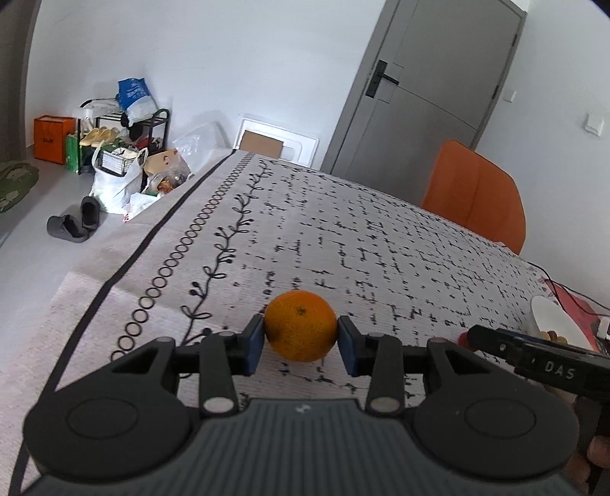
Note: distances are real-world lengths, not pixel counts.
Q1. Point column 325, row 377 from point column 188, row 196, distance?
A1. 222 mm

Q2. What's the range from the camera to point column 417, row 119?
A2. 1442 mm

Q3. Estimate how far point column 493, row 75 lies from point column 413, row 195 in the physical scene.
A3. 1015 mm

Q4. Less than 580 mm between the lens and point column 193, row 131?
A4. No

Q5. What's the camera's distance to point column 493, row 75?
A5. 1196 mm

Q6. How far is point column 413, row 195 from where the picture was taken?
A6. 1724 mm

